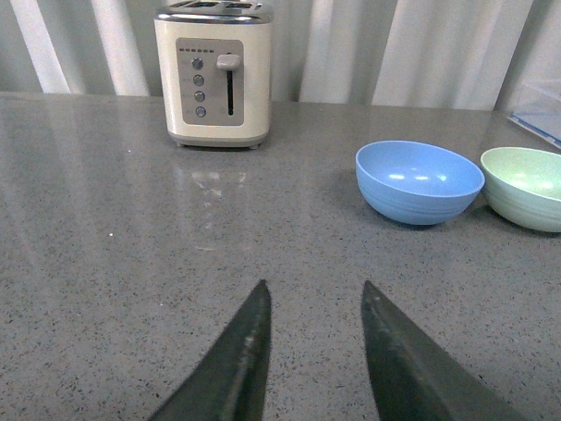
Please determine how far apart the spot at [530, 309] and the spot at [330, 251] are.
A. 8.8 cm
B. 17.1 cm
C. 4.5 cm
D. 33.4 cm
B.
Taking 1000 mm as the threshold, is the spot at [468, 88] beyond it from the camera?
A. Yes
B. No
B.
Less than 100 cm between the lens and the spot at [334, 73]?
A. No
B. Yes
B.
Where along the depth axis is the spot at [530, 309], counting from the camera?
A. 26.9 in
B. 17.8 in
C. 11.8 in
C.
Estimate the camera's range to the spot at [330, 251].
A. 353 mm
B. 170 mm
A.
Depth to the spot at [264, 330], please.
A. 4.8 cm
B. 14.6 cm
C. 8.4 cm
C.
